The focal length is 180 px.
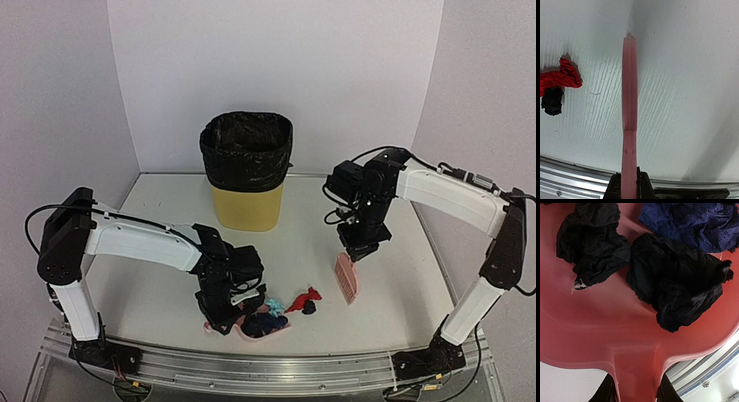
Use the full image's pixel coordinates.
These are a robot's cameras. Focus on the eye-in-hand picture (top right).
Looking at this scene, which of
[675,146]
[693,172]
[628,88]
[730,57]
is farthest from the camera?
[693,172]

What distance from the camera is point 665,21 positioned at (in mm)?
202

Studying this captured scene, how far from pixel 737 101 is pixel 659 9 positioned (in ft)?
0.619

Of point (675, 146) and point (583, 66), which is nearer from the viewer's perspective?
point (583, 66)

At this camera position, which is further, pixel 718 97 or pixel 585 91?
pixel 718 97

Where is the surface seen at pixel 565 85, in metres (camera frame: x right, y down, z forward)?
(-0.097, -0.018, 0.217)

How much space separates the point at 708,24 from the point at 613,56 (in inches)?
5.15

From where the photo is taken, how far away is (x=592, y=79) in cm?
22.6

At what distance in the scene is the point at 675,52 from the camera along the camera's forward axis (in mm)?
219

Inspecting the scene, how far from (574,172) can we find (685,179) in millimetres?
219

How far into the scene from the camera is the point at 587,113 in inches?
9.70

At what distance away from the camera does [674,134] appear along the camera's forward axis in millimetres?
275

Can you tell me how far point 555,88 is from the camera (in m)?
0.218

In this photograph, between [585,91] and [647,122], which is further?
[647,122]

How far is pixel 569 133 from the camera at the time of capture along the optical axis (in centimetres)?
25.9

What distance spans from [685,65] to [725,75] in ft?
0.221

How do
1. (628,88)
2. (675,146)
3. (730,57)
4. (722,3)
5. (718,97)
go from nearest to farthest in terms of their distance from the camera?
(628,88) < (722,3) < (730,57) < (718,97) < (675,146)

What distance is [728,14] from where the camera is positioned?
20.2cm

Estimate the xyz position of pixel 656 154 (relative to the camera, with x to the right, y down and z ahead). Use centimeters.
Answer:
(2.9, 9.4, 29.2)

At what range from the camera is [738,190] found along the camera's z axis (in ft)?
1.184

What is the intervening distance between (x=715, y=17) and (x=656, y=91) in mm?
130

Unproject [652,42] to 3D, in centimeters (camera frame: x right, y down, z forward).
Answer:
(1.6, -7.1, 21.2)

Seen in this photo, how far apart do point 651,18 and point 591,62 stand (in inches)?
3.65
